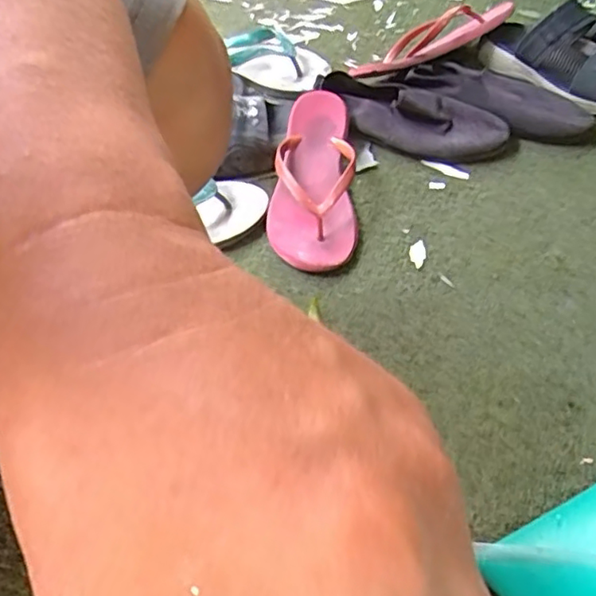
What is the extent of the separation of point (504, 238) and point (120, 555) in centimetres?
59.6

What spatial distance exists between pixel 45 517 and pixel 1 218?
57 mm

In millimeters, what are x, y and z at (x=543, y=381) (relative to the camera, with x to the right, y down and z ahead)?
(216, 73, 522)

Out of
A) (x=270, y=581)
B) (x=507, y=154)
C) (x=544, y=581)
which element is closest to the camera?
(x=270, y=581)

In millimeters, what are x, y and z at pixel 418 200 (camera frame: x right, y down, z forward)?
(136, -110, 672)

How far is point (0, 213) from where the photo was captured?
0.120m

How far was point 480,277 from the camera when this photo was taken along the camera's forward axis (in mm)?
602

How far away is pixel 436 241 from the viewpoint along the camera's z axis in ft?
2.085

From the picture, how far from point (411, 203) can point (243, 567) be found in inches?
24.13

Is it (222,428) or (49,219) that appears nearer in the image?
(222,428)

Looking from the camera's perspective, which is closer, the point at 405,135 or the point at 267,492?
the point at 267,492

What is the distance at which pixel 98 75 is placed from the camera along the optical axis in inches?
6.35

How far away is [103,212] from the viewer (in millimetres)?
123

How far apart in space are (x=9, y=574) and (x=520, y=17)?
0.978 m

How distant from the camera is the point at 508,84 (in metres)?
0.751

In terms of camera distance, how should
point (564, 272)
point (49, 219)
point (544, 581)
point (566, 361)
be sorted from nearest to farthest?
point (49, 219) < point (544, 581) < point (566, 361) < point (564, 272)

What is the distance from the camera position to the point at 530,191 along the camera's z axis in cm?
66.5

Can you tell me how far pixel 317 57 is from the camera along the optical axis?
885mm

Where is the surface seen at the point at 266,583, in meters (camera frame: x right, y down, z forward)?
(-0.004, 0.041, 0.088)

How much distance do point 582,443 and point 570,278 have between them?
0.178 meters

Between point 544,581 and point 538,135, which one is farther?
point 538,135

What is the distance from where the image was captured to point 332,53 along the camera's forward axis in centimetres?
89.7
